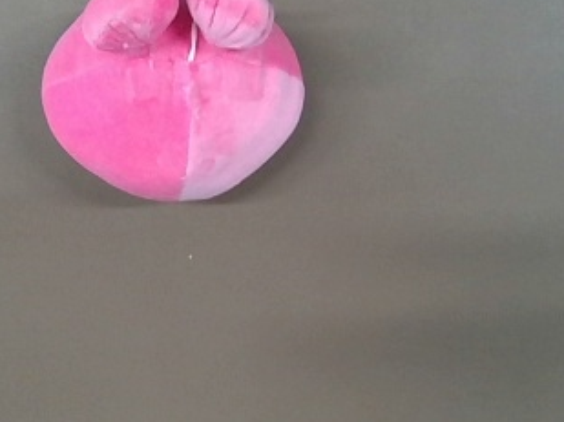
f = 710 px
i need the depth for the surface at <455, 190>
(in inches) It's roughly 24.2 inches from the lens.
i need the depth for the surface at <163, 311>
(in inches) It's roughly 23.8 inches from the lens.
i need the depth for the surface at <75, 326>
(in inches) It's roughly 23.6 inches from the lens.
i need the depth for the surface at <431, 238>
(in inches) It's roughly 24.4 inches from the lens.
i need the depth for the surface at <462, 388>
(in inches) It's roughly 25.4 inches from the lens.
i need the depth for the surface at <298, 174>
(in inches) It's roughly 23.5 inches from the lens.
